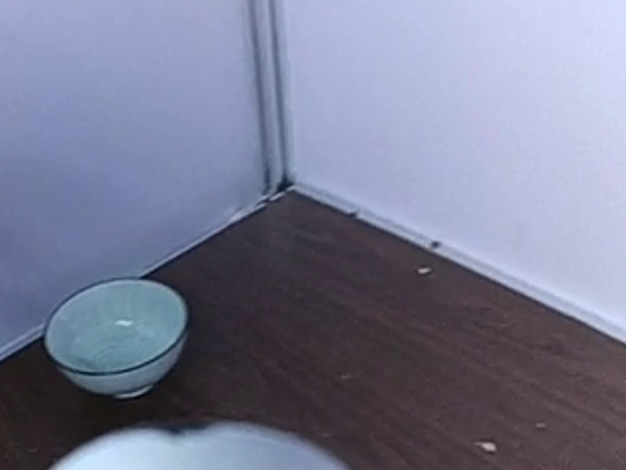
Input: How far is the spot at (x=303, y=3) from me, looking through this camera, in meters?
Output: The camera is 0.696 m from the spot at (x=303, y=3).
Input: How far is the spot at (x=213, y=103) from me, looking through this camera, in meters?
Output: The camera is 0.726 m from the spot at (x=213, y=103).
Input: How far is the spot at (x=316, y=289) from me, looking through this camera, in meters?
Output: The camera is 0.637 m from the spot at (x=316, y=289).
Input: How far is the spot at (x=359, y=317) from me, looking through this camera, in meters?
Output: The camera is 0.601 m from the spot at (x=359, y=317).
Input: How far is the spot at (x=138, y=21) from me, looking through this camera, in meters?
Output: The camera is 0.620 m from the spot at (x=138, y=21).
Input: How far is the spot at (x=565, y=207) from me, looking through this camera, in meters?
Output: The camera is 0.592 m from the spot at (x=565, y=207).
